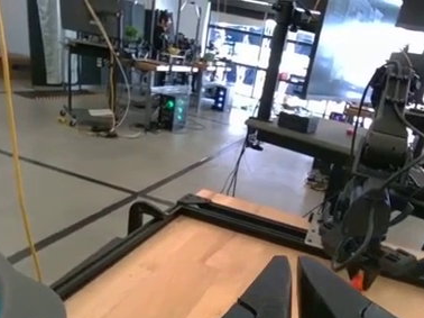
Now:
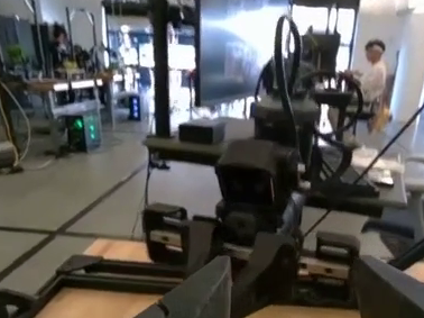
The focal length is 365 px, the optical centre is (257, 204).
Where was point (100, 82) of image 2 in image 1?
[195, 70]
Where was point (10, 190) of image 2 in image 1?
[105, 151]
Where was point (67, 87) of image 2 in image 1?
[168, 69]
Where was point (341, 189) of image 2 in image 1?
[415, 190]
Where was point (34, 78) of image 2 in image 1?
[141, 57]
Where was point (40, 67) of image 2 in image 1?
[148, 49]
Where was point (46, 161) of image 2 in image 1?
[136, 132]
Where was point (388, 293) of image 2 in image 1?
on the gripper
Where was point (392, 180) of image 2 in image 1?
out of view
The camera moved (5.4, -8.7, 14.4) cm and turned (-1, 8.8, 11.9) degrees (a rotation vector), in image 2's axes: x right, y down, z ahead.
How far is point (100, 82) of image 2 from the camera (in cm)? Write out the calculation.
In image 1: (195, 70)
Lens distortion: small
With the camera's turn undone = (195, 70) rotated by (1, -8.8, -11.9) degrees = (106, 79)
Shift in x = 106 - 100 = 6 px, too small to triangulate
Estimated depth ~ 510.9 cm
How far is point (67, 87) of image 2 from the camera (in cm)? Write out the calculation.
In image 1: (168, 69)
Lens distortion: small
With the camera's turn undone = (168, 69) rotated by (1, -8.8, -11.9) degrees = (76, 82)
Shift in x = 76 - 67 = 9 px, too small to triangulate
Estimated depth ~ 443.3 cm
